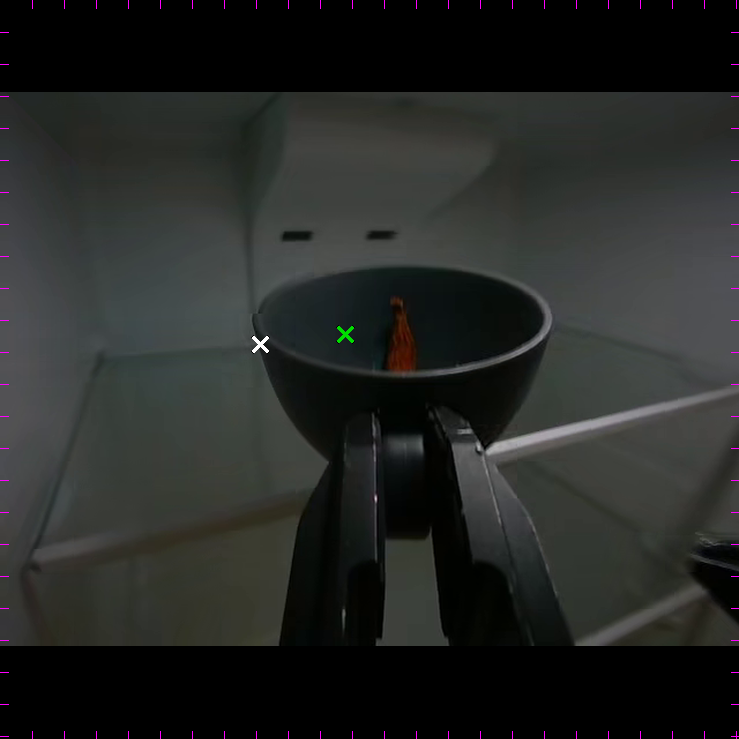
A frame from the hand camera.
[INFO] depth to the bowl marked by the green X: 0.190 m.
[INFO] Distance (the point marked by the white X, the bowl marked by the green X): 0.062 m.
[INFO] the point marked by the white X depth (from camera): 0.132 m.
